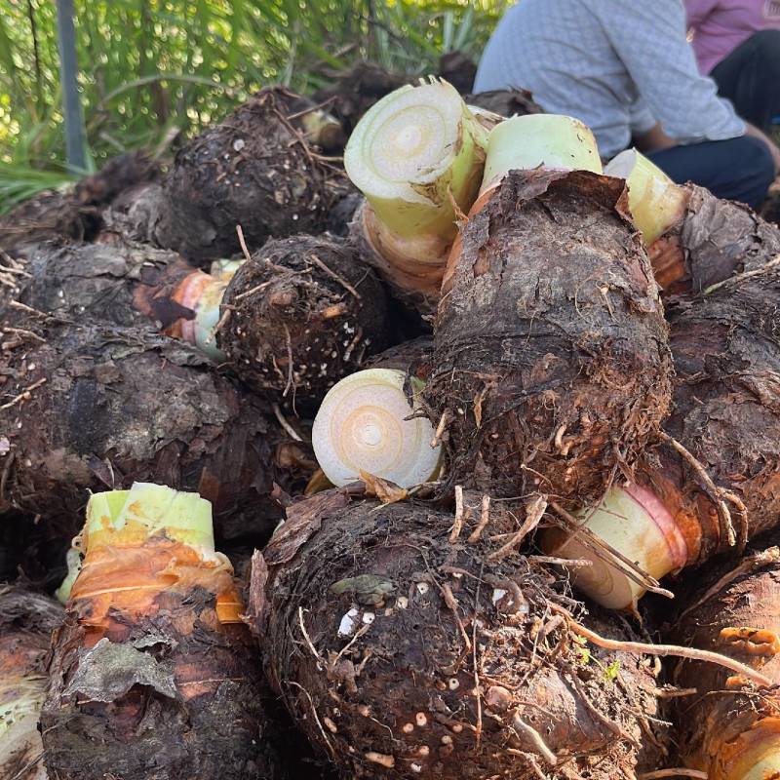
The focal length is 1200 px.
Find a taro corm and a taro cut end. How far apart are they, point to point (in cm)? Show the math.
Taro corm: pixel (547, 325), depth ≈ 53.4 cm
Taro cut end: pixel (416, 157), depth ≈ 61.9 cm
Difference in the image plane ≈ 10.7 cm
Depth difference = 61.9 - 53.4 = 8.5 cm
Straight-line distance = √(difference in the image plane² + depth difference²) = √(10.7² + 8.5²) = 13.7 cm
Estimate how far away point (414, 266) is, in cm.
66.7
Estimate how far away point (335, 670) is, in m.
0.48
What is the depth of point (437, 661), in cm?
47.6
